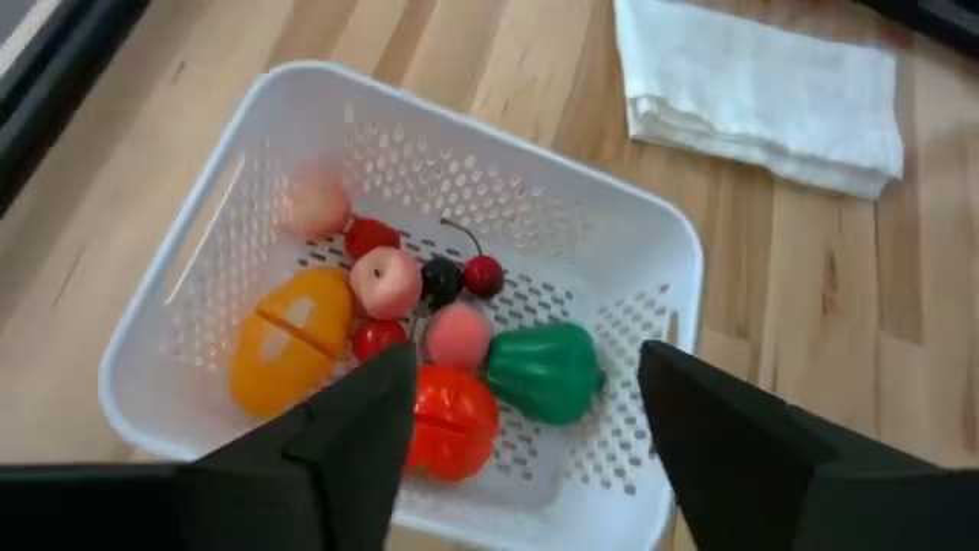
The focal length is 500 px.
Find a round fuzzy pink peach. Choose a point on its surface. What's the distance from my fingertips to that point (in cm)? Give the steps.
Where the fingertips would meet: at (538, 366), depth ≈ 11.0 cm
Round fuzzy pink peach: at (461, 329), depth ≈ 23.5 cm
Ahead = object depth - fingertip depth = 23.5 - 11.0 = 12.5 cm
Right of the fingertips ≈ -2.5 cm
Down from the fingertips ≈ 0.4 cm
Straight-line distance = sqrt(ahead^2 + right^2 + down^2) = sqrt(12.5^2 + (-2.5)^2 + 0.4^2) = 12.8 cm
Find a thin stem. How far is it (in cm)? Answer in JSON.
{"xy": [444, 221], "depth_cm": 26.7}
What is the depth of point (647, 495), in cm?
18.7
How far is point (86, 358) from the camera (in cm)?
21.8
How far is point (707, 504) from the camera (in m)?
0.080
